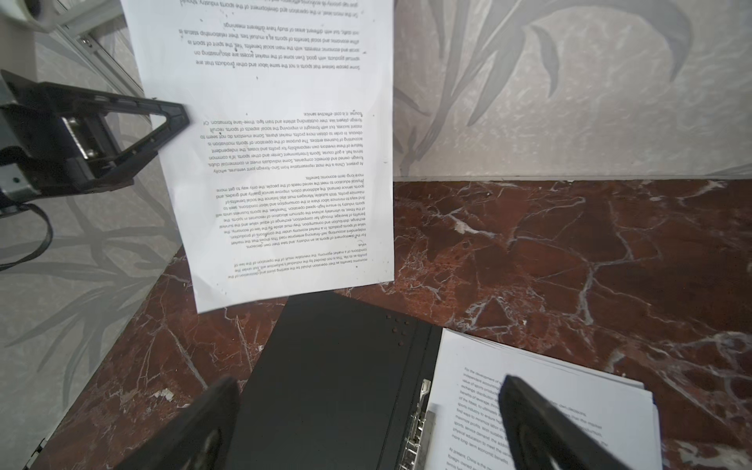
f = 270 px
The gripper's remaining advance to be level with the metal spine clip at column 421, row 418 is 135 millimetres.
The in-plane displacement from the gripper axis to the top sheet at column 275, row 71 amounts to 76 millimetres left and 104 millimetres up.
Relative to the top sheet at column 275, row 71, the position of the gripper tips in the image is lower.
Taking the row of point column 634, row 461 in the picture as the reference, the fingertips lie above it.
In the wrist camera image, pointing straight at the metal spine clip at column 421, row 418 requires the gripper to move down.
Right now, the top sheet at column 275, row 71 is 243 millimetres from the gripper tips.
